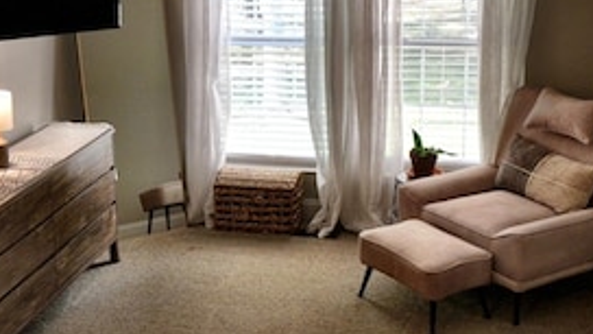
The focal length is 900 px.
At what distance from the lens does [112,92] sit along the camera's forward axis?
5134mm

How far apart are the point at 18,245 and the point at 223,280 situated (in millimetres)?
1275

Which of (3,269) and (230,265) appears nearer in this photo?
(3,269)

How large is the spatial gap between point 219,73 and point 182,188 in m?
0.72

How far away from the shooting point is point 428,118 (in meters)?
5.29

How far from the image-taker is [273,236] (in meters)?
5.33

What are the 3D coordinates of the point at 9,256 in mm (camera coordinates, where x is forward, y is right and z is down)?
(3669, -1178, 366)

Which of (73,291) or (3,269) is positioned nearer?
(3,269)

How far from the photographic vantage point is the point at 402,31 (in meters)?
5.10

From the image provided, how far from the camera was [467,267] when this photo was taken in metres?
4.11

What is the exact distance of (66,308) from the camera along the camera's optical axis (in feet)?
14.3

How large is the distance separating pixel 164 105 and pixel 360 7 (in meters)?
1.29

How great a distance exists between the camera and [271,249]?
5139mm

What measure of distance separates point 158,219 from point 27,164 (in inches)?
58.2

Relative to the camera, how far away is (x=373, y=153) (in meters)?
5.23

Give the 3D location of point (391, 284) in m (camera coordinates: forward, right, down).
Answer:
(4.66, 0.47, 0.59)

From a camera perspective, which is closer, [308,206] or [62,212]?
[62,212]

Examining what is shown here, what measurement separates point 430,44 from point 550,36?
65cm

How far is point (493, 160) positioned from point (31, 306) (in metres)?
2.61

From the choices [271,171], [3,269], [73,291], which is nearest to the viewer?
[3,269]

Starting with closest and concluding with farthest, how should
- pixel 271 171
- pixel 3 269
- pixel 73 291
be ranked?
pixel 3 269, pixel 73 291, pixel 271 171

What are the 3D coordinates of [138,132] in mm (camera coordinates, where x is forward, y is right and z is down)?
(5222, -928, -205)

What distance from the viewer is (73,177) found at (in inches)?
168
